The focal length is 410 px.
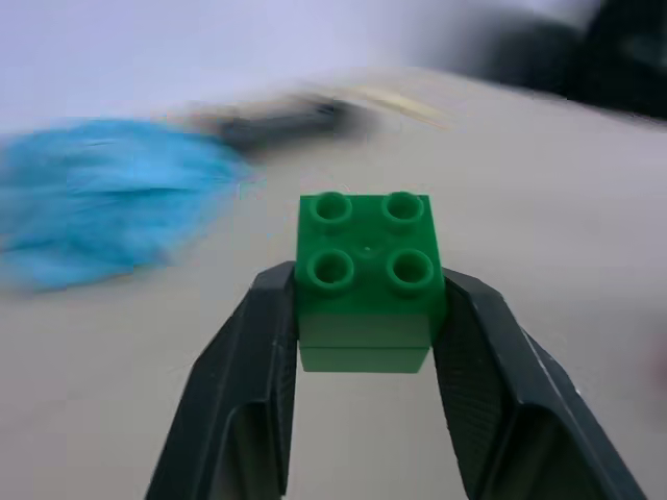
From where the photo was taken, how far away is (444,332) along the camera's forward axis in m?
0.09

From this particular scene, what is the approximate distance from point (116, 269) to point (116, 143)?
127mm

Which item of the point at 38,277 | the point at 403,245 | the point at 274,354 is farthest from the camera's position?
the point at 38,277

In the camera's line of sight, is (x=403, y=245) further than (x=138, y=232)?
No

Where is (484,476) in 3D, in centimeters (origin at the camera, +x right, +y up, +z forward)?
(2.5, -3.8, 6.9)

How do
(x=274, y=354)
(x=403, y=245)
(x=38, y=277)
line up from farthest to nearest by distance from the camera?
(x=38, y=277)
(x=403, y=245)
(x=274, y=354)

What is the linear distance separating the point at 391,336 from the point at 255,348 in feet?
0.12

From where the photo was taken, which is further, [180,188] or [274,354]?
[180,188]

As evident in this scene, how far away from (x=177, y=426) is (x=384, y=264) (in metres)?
0.05

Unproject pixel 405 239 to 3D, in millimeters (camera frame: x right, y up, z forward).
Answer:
(16, 3, 91)

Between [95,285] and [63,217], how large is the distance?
2.66 inches

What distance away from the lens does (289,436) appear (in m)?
0.07

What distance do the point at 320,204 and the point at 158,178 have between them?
0.28 meters

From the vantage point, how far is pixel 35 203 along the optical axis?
33.0 cm

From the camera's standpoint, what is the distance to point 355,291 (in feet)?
0.28

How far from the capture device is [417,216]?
0.09m

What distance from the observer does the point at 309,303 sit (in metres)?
0.09

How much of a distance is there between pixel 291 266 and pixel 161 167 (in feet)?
0.98

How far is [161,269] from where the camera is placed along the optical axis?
1.039ft

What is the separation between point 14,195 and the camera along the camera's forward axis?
0.34 m

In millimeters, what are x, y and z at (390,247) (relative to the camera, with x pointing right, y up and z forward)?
(12, 1, 90)

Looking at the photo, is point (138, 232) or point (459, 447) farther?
point (138, 232)

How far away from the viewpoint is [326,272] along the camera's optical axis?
89mm
